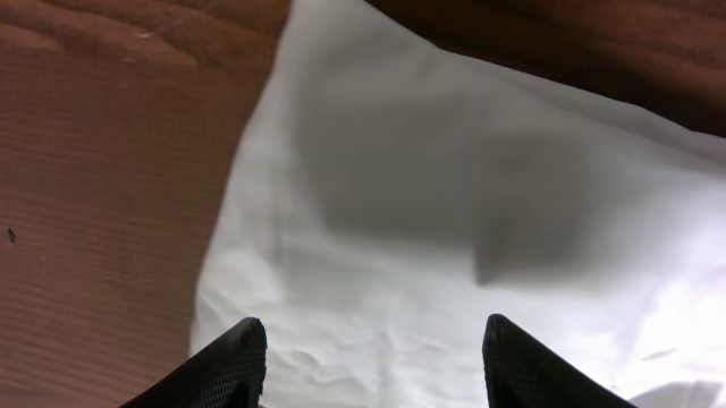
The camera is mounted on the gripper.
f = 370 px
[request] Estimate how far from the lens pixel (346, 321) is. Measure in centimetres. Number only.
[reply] 16.2
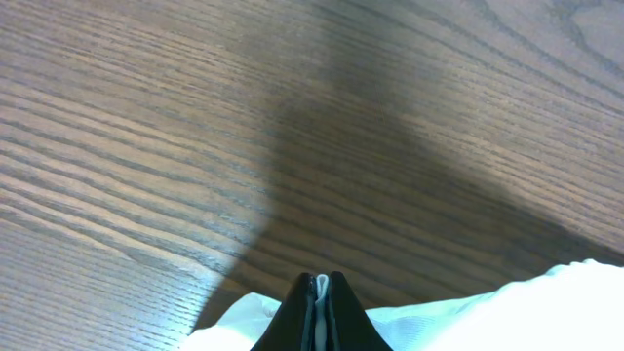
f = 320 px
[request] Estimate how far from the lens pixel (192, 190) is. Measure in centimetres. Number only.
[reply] 19.5
